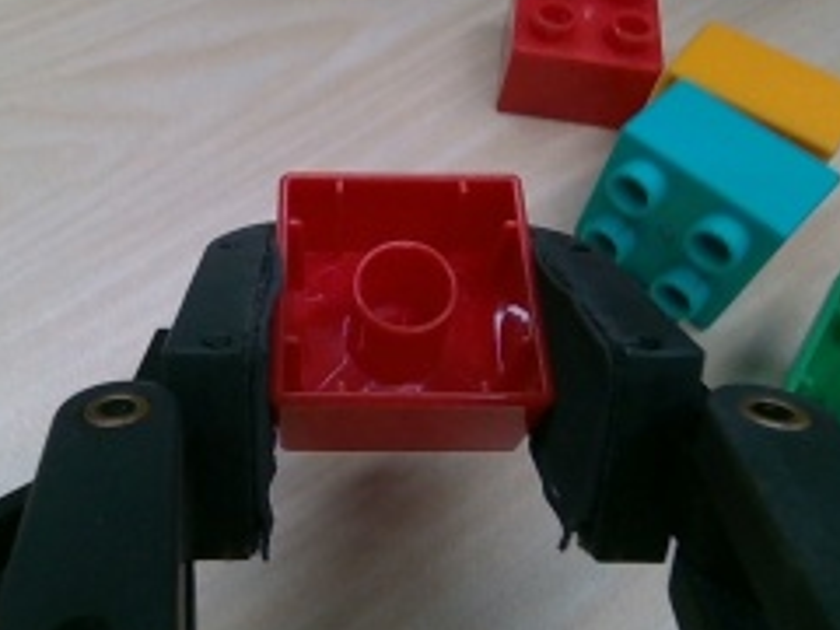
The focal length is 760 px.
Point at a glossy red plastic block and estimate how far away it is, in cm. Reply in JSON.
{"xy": [407, 348], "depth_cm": 9.1}
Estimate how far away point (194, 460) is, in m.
0.07
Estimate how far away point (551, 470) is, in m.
0.09
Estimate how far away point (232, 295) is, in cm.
8.5
